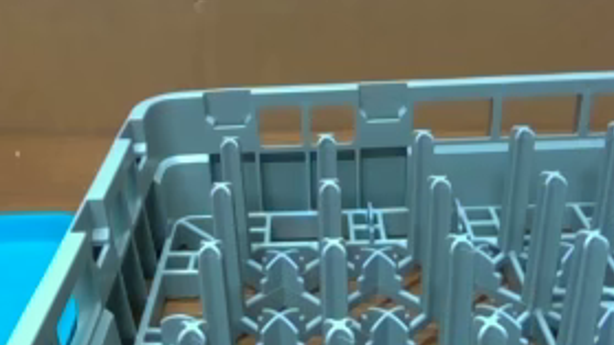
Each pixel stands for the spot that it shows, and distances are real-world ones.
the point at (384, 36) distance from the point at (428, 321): 0.280 m
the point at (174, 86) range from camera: 0.623 m
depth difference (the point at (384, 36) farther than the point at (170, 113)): 0.150 m
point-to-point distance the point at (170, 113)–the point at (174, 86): 0.194 m
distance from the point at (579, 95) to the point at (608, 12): 0.161 m
